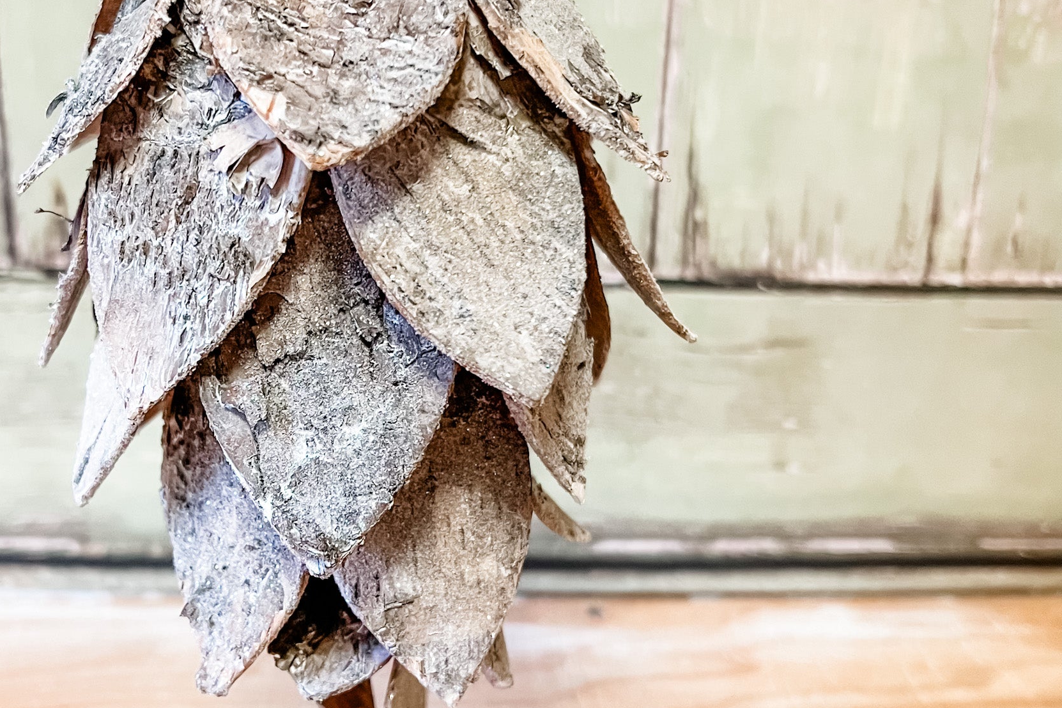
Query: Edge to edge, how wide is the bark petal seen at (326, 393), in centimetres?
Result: 3.4 centimetres.
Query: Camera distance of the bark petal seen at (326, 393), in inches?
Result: 9.2 inches.
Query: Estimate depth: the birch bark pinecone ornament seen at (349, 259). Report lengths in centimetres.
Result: 23.8 centimetres.
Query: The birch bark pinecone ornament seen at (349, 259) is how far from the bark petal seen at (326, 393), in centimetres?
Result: 1.9 centimetres.
